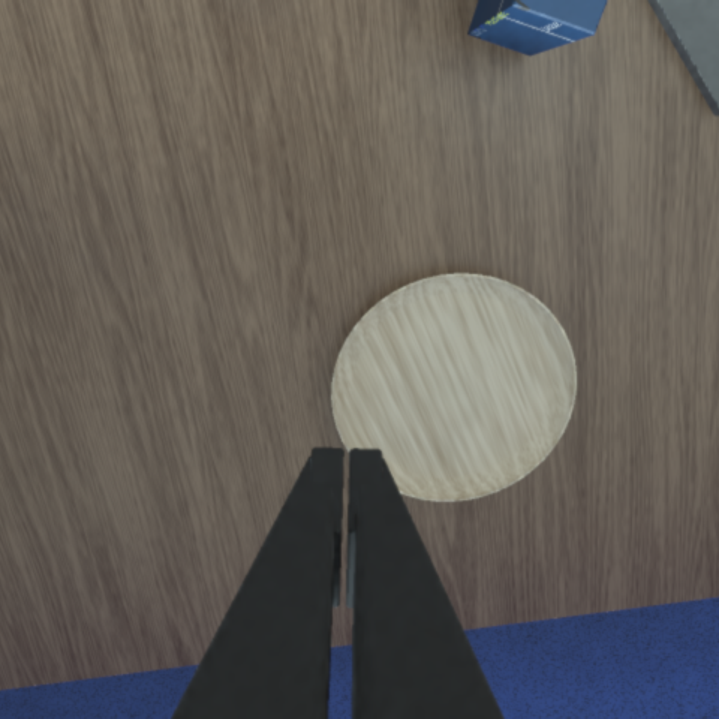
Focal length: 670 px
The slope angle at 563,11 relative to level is 1 deg.
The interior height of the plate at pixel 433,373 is 0.8 cm.
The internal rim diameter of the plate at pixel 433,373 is 14.4 cm.
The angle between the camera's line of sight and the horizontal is 71 deg.
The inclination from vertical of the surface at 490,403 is 90 deg.
